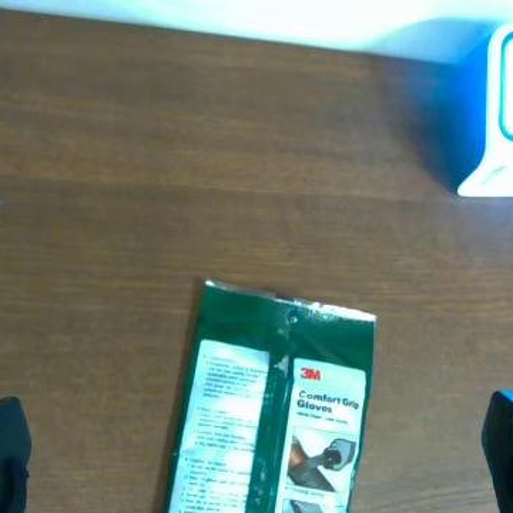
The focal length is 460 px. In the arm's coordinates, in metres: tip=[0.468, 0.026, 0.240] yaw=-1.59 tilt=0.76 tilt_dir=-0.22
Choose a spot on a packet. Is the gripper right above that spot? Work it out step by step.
Packet: pixel (275, 398)
Where the gripper would land: (193, 401)
Gap right in the picture ≈ 0.060 m
Gap up in the picture ≈ 0.002 m
Picture right, in the arm's axes = (cos(yaw), sin(yaw)) = (cos(-1.59), sin(-1.59)) = (-0.019, -1.000)
Picture up, in the arm's axes = (-sin(yaw), cos(yaw)) = (1.000, -0.019)
Move = gap right · picture right + gap up · picture up = 0.060 · (-0.019, -1.000) + 0.002 · (1.000, -0.019) = (0.001, -0.060) m
New position = tip + move = (0.468, 0.026) + (0.001, -0.060) = (0.469, -0.034) m
Length of the move = √(0.001² + (-0.060)²) = 0.060 m
Lined up (within 0.02 m)? 0.060 ≥ 0.02, so no
